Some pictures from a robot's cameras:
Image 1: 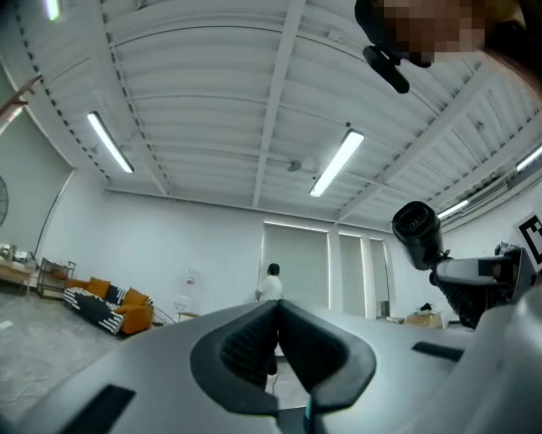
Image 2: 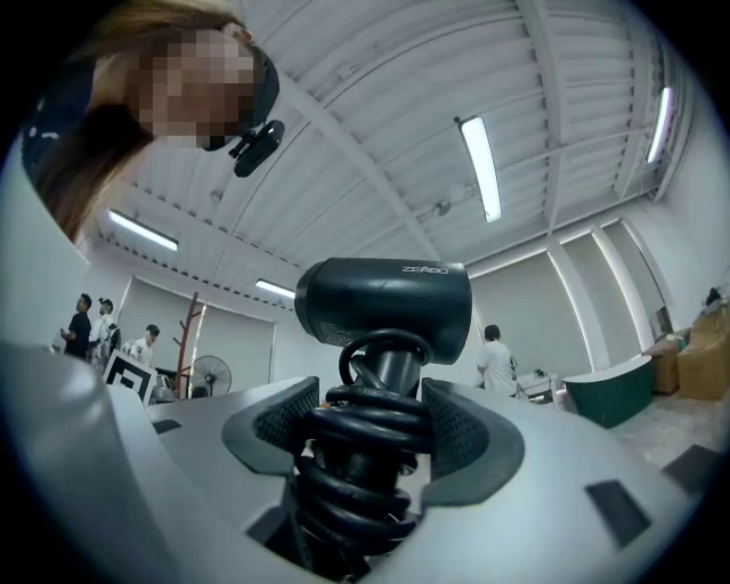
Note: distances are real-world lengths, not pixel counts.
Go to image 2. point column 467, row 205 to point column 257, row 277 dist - 4.09 metres.
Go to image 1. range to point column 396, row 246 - 3.97 metres.
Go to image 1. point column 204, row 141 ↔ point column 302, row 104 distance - 1.57 metres.
